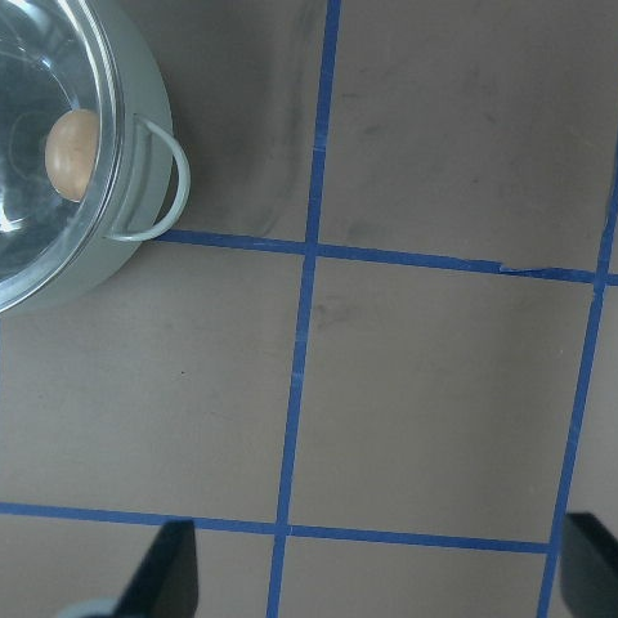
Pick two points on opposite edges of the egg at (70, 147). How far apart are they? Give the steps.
Real size ≈ 5.7 cm
Edges: (63, 196), (77, 110)
Size in pixels = sqrt((77 - 63)^2 + (196 - 110)^2) = 87 px
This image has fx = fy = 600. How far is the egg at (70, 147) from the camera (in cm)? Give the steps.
Depth = focal length * real size / size in pixels = 600 * 5.7 / 87 = 39.3 cm
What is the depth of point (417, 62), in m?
0.45
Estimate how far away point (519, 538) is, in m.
0.52
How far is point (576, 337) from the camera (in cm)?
49.2
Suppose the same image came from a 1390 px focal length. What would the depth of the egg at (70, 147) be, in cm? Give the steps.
Depth = focal length * real size / size in pixels = 1390 * 5.7 / 87 = 91.1 cm
